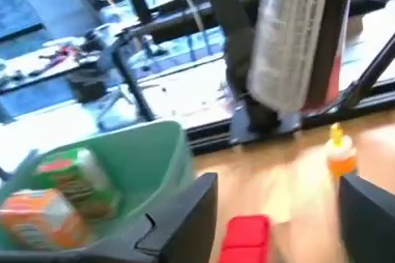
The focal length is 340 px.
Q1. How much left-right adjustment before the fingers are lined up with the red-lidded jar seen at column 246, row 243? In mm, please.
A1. 11 to the left

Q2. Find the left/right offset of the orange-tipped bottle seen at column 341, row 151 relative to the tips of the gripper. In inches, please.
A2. 4 to the right

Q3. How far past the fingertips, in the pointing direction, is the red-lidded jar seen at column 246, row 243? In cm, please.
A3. 17

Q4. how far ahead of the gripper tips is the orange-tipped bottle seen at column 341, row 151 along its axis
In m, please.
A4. 0.25

